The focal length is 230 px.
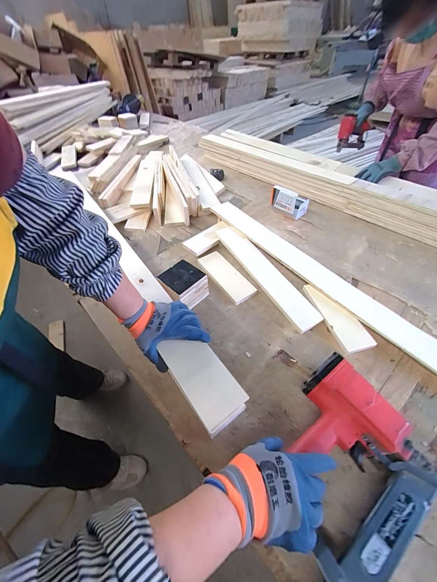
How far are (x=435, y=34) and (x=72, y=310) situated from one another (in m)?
1.915

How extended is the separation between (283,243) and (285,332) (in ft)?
0.960

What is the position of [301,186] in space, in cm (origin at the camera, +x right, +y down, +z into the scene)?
(32.8, -41.1, 92.2)

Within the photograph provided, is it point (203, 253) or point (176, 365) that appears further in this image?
point (203, 253)

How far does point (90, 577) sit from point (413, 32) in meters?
1.133

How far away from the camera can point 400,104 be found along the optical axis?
2.779ft

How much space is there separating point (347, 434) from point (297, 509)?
0.520 feet

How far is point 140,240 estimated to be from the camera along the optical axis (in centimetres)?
80.3

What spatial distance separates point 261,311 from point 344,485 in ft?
1.146

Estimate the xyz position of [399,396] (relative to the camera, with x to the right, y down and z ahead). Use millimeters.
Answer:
(346, 202, 449)

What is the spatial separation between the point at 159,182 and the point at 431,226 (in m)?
0.950

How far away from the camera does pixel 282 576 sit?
0.311 m

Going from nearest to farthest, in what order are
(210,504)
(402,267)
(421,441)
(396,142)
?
(210,504), (421,441), (402,267), (396,142)

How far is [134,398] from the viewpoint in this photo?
43.42 inches

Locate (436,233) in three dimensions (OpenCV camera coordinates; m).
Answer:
(0.638, -0.167, 0.685)

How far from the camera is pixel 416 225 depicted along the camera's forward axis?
71.4cm

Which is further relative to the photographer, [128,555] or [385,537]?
[385,537]

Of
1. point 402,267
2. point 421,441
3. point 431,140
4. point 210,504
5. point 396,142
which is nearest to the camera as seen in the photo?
point 210,504

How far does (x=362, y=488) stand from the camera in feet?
1.184

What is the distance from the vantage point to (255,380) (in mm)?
477

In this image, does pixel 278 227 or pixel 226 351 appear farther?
pixel 278 227

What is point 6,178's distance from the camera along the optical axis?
230 millimetres

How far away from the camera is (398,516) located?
0.312 meters
